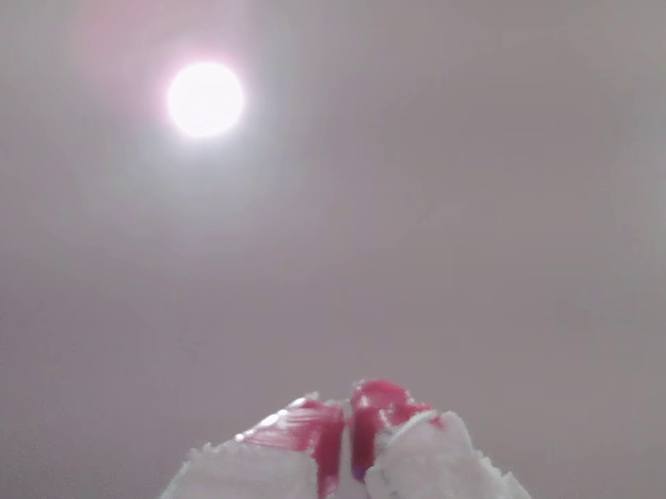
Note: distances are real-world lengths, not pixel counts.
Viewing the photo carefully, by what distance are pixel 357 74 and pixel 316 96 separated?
0.09 meters

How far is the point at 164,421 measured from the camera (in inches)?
53.93

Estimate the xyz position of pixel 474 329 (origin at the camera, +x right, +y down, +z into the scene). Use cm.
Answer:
(24.6, 14.0, 142.3)

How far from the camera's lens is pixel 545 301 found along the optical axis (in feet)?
4.72

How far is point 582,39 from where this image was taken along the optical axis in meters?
1.54

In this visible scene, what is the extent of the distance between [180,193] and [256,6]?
38.7 cm

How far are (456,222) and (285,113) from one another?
0.36 meters

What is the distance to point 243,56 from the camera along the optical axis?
1487 millimetres

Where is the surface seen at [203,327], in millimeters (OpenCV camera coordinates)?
(-219, 133, 1401)

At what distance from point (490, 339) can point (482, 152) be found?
33.7 centimetres

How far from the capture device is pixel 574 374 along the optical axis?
1.42 meters

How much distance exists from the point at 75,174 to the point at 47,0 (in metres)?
0.37

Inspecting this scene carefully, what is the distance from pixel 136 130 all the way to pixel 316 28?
1.249 ft

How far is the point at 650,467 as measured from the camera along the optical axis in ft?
4.56

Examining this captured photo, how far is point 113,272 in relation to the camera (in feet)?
4.62

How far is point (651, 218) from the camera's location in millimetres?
1478

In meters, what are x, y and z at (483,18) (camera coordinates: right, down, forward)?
(0.295, -0.444, 1.528)

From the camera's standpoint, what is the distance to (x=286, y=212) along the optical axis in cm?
144.3
